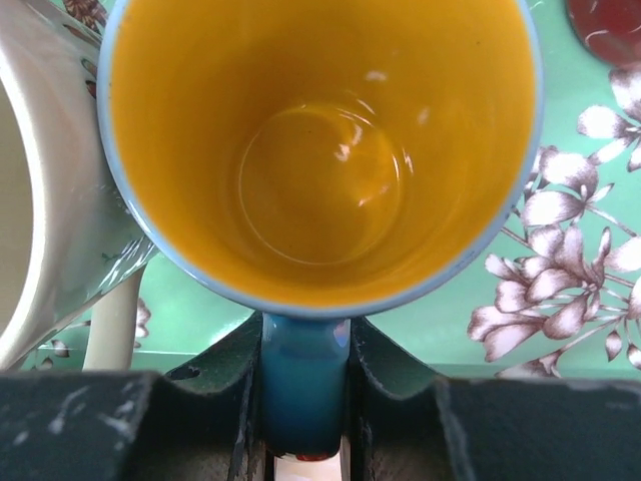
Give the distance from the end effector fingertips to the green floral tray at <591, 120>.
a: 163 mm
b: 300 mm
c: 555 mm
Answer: a: 163 mm
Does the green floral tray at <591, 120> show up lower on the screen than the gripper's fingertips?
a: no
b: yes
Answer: a: no
